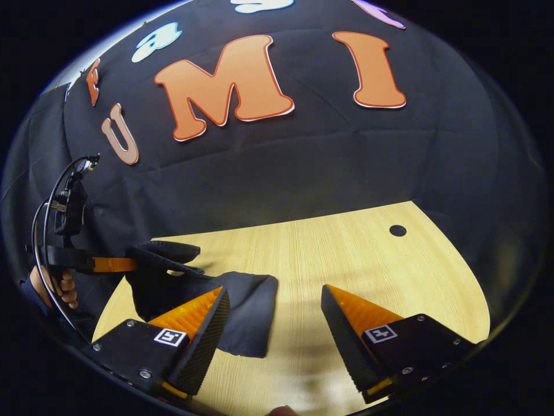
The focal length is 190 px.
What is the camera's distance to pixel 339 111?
0.372 meters

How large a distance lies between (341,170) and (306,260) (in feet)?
0.946

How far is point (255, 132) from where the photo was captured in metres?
0.433

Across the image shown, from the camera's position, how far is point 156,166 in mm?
530

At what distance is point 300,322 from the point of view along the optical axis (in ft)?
0.950

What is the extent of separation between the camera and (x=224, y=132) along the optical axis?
1.436 ft

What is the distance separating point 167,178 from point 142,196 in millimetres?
198

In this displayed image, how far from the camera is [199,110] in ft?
1.300

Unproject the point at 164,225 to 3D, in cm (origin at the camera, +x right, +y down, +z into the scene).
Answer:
(-48.4, 8.1, 69.3)

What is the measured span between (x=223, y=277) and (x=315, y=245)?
0.255 m

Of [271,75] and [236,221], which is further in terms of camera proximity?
[236,221]

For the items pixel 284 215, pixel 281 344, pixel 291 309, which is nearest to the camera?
pixel 281 344

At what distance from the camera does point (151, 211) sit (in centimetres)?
65.9

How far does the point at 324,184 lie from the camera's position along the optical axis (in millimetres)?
517

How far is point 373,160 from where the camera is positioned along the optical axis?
1.469ft

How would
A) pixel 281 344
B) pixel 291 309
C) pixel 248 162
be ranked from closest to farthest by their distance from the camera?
1. pixel 281 344
2. pixel 291 309
3. pixel 248 162

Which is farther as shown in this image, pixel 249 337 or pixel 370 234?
pixel 370 234

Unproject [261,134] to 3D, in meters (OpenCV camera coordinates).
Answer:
(-0.037, -0.211, 0.437)

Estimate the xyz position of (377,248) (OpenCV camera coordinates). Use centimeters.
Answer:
(24.9, 11.0, 39.9)

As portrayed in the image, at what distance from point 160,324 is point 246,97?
48.3 centimetres

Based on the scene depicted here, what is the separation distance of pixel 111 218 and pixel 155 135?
624 mm

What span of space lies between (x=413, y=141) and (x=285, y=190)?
425 mm
